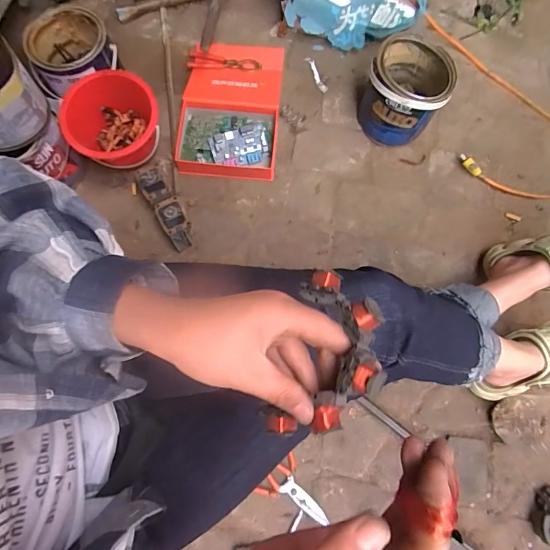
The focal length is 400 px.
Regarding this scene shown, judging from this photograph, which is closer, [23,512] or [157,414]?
[23,512]

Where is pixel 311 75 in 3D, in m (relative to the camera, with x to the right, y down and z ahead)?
(0.085, -0.468, 0.940)

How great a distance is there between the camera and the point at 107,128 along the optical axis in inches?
34.13

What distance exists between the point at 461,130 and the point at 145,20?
79.6 cm

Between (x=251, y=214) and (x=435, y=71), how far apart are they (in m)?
0.475

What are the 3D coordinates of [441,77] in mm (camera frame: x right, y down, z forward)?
(343, -406, 826)

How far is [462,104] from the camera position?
35.22 inches

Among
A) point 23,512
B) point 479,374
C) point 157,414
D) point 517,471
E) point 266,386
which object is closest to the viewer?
point 266,386

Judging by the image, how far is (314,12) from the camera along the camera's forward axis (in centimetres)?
89.6

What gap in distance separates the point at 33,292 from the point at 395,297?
33.4cm

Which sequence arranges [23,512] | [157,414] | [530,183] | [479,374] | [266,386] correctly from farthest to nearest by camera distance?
[530,183] > [479,374] > [157,414] > [23,512] > [266,386]

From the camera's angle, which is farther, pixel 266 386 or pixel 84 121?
pixel 84 121

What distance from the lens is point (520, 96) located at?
0.906m

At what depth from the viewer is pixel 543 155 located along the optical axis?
34.01 inches

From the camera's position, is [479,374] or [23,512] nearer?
[23,512]

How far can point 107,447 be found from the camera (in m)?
0.386

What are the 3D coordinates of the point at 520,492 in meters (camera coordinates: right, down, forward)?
(0.437, 0.386, 0.712)

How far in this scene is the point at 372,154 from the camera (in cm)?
88.3

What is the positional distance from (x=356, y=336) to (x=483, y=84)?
90.3cm

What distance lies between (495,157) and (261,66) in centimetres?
56.5

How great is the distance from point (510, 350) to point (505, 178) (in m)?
0.412

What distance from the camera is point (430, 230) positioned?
0.831 meters

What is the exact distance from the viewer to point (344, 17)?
882 millimetres
